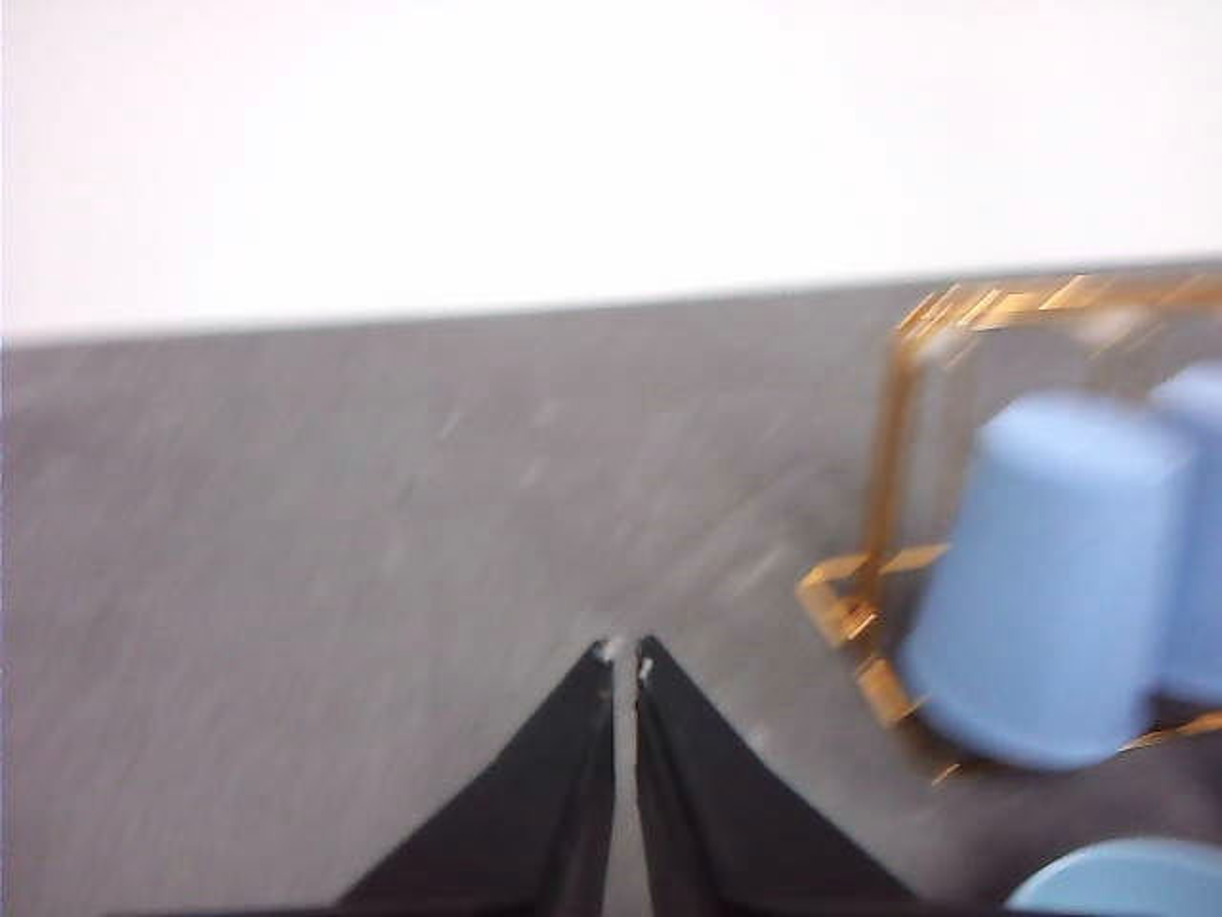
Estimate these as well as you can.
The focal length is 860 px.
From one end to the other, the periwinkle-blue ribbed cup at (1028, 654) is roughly 12.9 cm.
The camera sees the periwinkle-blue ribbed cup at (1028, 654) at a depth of 28.4 cm.
